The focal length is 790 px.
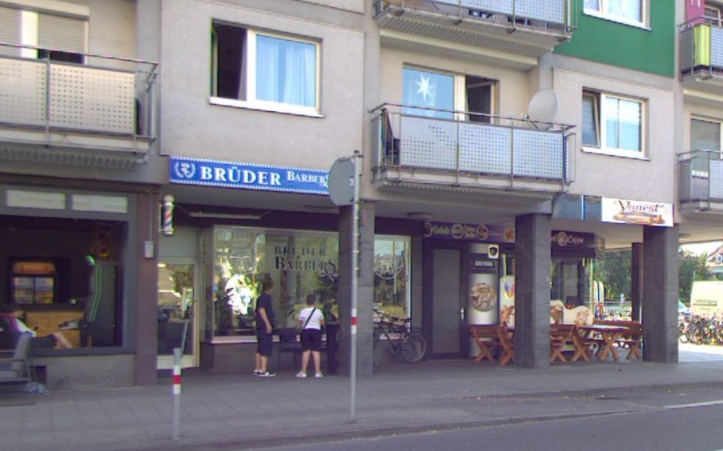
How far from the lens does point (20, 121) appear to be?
1316 centimetres

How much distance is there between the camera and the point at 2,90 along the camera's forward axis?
11.8 metres

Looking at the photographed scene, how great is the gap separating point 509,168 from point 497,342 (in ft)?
16.9

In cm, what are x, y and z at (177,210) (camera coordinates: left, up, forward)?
(336, 23, 1603)

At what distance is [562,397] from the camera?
11409 mm

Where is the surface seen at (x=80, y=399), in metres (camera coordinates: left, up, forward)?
(3.61, -2.24, 11.27)

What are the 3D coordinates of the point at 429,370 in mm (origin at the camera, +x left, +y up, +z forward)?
(-1241, -2522, 14214)

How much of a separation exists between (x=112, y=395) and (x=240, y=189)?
438cm

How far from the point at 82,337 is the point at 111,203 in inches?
147

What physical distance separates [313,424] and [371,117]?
655 cm

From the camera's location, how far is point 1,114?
38.8ft

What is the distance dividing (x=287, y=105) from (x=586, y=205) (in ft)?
20.8

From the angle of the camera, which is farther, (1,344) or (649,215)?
(649,215)

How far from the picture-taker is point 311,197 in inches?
614

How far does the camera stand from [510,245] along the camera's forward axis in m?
16.4

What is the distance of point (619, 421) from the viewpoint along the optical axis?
9.28m

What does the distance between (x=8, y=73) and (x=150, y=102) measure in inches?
80.1

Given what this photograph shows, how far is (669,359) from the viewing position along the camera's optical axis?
53.1ft

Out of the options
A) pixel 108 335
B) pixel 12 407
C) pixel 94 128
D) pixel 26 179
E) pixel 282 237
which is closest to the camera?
pixel 12 407

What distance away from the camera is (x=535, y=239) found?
15.9 meters

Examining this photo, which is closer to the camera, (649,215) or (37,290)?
(649,215)

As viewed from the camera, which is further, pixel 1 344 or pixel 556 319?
pixel 556 319

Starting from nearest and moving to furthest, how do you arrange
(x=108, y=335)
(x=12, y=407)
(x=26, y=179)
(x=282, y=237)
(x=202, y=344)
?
1. (x=12, y=407)
2. (x=26, y=179)
3. (x=108, y=335)
4. (x=202, y=344)
5. (x=282, y=237)
